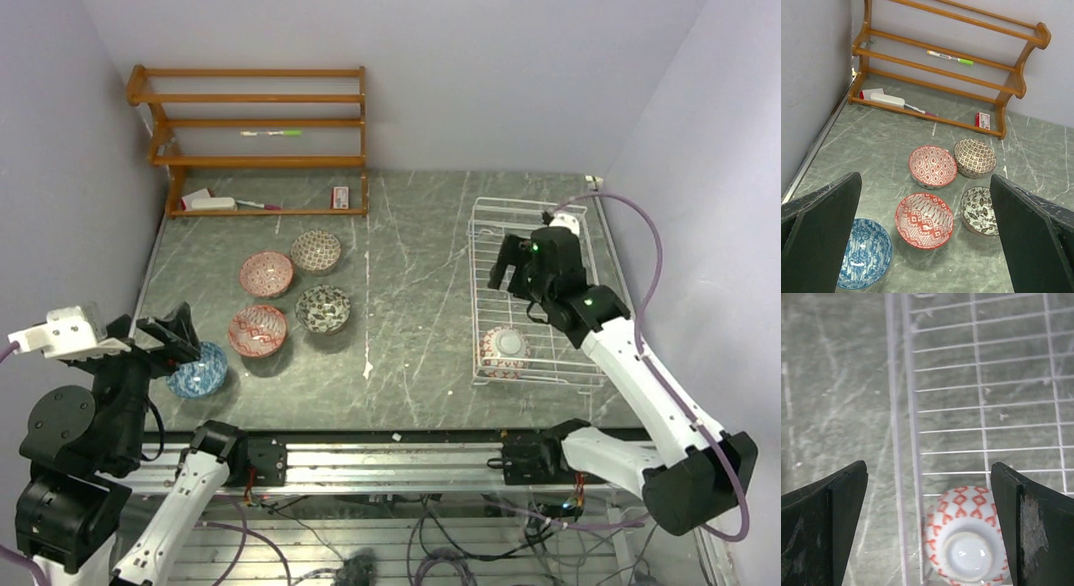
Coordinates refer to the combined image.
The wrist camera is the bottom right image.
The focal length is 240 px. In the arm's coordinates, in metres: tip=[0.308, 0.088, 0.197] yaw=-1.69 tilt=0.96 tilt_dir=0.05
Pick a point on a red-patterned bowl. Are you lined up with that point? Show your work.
Red-patterned bowl: at (967, 540)
Where the gripper would land if it went straight down: (966, 457)
Gap right in the image ≈ 0.011 m
Gap up in the image ≈ -0.078 m
Image right, in the arm's axes = (cos(yaw), sin(yaw)) = (cos(-1.69), sin(-1.69)) = (-0.119, -0.993)
Image up, in the arm's axes = (-sin(yaw), cos(yaw)) = (0.993, -0.119)
Move = gap right × image right + gap up × image up = 0.011 × (-0.119, -0.993) + (-0.078) × (0.993, -0.119) = (-0.079, -0.002) m
New position = tip + move = (0.308, 0.088) + (-0.079, -0.002) = (0.229, 0.086) m
Distance to move = √((-0.079)² + (-0.002)²) = 0.079 m
Lined up (within 0.02 m)? 0.079 ≥ 0.02, so no
